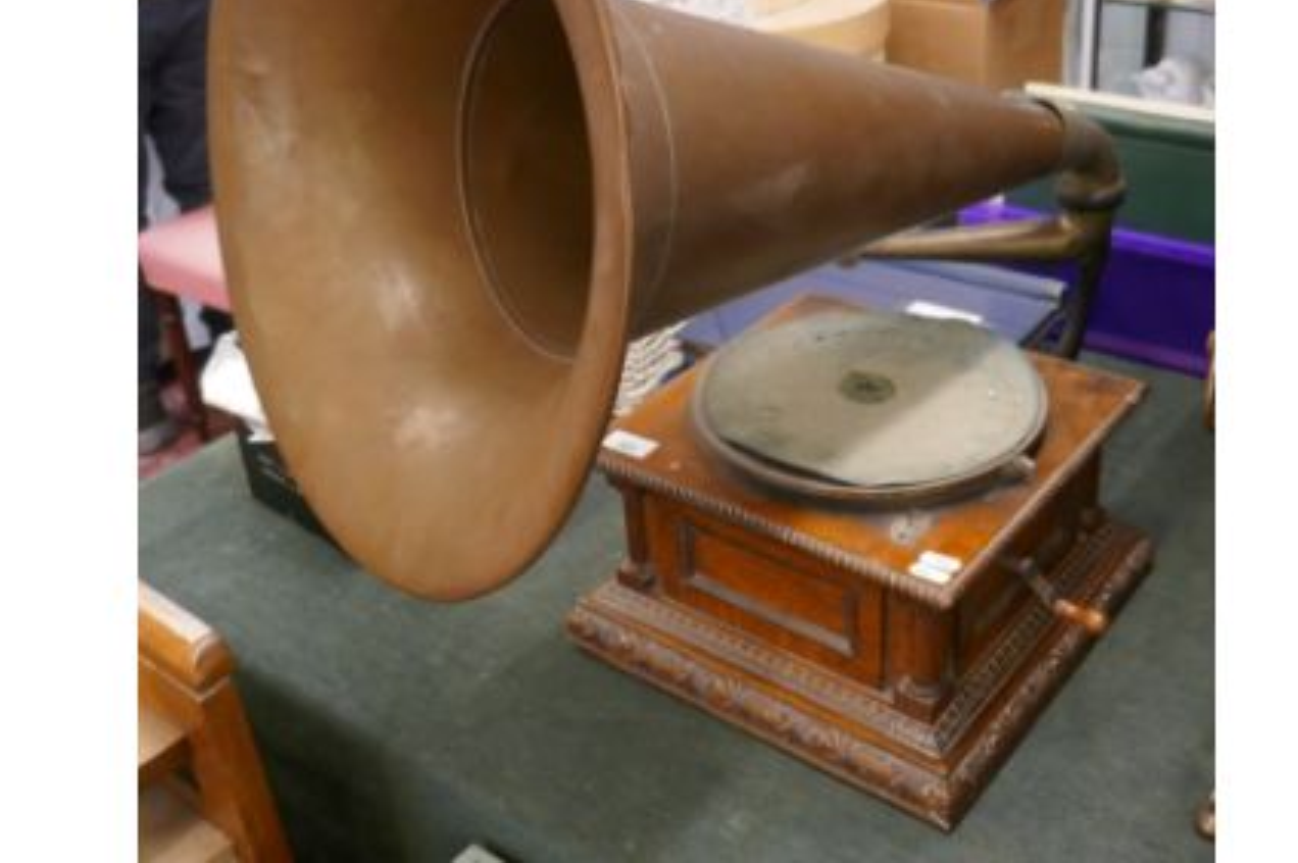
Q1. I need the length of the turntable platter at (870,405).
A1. 0.3 m

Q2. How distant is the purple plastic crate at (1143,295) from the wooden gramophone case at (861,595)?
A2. 0.6 m

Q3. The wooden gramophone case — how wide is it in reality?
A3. 0.4 m

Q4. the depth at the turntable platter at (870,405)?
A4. 1.5 m

